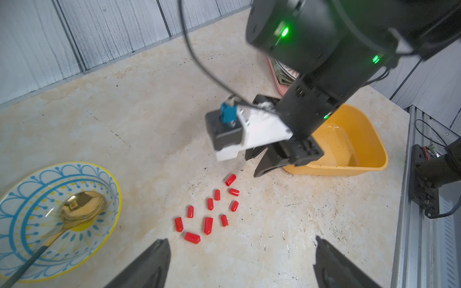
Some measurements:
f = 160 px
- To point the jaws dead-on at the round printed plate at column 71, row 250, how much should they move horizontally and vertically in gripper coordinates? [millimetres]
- Move 208 mm to the left and 106 mm down.
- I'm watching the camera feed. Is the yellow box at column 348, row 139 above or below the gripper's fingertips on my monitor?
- The yellow box at column 348, row 139 appears above the gripper's fingertips in the picture.
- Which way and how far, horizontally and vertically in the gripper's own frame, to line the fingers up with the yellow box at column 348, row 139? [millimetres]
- In the gripper frame, pointing the fingers straight at the yellow box at column 348, row 139 calls for a shift of 293 mm to the right and 75 mm down.
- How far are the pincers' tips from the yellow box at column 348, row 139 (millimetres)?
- Something like 445 mm.
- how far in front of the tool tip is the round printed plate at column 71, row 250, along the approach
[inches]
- About 2.6 in.
